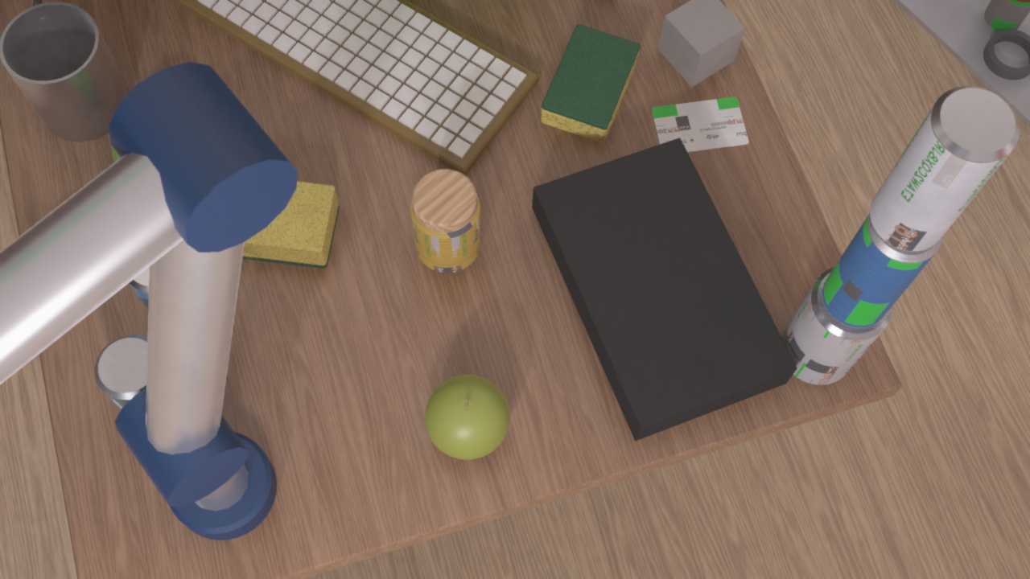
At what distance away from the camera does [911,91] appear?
7.371 ft

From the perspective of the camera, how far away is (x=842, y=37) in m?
2.292

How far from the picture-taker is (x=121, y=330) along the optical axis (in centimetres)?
105.9

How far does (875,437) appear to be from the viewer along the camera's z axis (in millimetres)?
1980

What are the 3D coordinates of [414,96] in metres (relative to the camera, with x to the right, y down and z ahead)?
(-0.097, -0.187, 1.140)

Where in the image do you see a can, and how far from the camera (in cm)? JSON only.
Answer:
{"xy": [871, 277], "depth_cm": 85.8}

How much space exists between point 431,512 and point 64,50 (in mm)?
569

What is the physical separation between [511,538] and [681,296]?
965mm

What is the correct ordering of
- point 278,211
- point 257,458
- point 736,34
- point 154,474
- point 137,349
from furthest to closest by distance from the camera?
point 736,34, point 257,458, point 137,349, point 154,474, point 278,211

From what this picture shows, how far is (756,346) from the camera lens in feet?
3.340

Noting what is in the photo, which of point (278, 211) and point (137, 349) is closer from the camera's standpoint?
point (278, 211)

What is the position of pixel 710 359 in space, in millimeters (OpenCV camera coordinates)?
(167, 60, 1012)

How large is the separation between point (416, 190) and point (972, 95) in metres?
0.467

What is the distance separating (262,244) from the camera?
3.454 feet

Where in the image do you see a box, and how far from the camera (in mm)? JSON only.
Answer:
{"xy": [661, 288], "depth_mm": 1038}

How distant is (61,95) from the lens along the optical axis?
1060 millimetres

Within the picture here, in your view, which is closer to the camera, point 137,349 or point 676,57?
point 137,349

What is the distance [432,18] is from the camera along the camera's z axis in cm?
117.9

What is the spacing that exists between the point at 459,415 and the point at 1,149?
1537 mm
